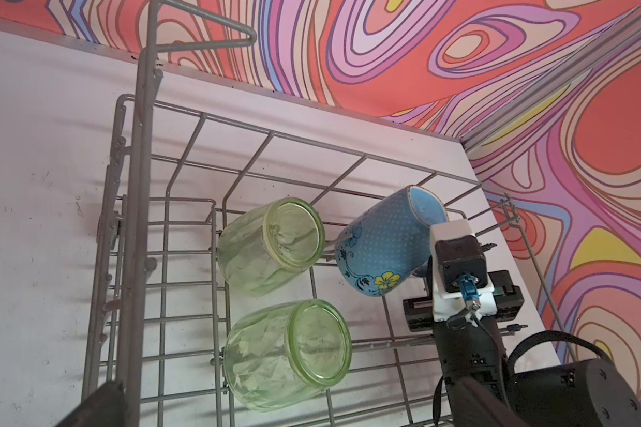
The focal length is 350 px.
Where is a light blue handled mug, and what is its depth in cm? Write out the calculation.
Location: (384, 243)
Edge pixels: (344, 277), (440, 201)
Apparent size = √((440 - 344)² + (277 - 201)²) = 122 px
True size ≈ 12.2 cm
Depth = focal length × true size / apparent size = 350 × 12.2 / 122 = 35.0 cm
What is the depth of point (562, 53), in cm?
70.7
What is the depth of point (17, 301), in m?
0.30
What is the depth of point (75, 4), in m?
0.43
